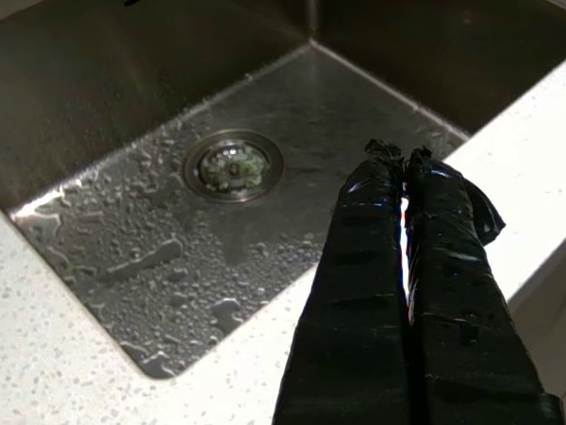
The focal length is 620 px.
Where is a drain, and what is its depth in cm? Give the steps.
Position in the image: (234, 161)
Opposite edges: (183, 166), (282, 166)
Size in pixels = 282 - 183 = 99 px
Physical size ≈ 11.5 cm
Depth = focal length · physical size / size in pixels = 620 · 11.5 / 99 = 72.0 cm
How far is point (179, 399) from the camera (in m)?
0.32
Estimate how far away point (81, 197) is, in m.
0.67
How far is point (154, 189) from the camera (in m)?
0.69
